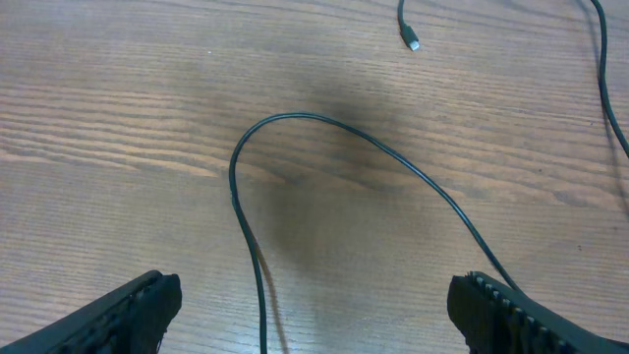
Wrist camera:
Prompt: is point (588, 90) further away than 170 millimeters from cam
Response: Yes

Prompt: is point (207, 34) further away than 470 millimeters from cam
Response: No

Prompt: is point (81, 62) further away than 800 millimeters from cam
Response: No

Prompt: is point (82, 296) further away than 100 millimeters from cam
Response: Yes

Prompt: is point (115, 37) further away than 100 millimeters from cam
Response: Yes

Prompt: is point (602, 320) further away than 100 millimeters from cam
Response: Yes

